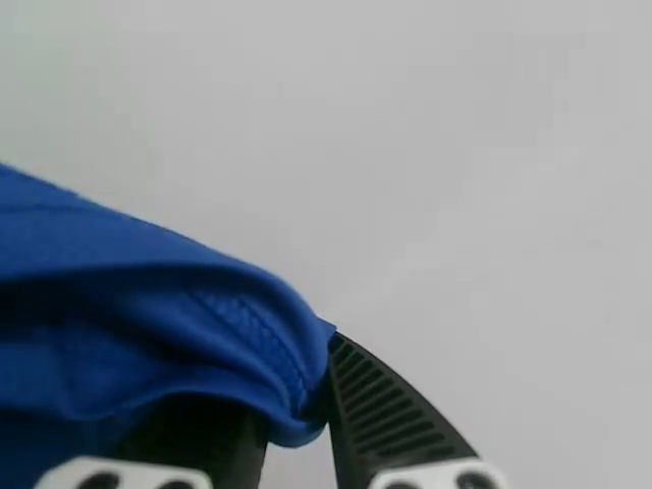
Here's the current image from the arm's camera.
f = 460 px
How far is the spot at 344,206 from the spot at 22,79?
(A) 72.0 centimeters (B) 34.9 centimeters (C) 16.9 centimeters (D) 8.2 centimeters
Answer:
B
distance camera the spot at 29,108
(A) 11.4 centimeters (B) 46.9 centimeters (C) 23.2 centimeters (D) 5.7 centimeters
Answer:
B
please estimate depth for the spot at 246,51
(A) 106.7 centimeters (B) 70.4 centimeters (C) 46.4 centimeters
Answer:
C
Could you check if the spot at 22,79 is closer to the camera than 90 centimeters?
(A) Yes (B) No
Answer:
A
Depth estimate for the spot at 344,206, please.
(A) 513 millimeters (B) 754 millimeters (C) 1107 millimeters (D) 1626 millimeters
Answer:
A
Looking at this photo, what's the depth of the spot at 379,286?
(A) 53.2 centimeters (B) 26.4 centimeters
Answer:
A
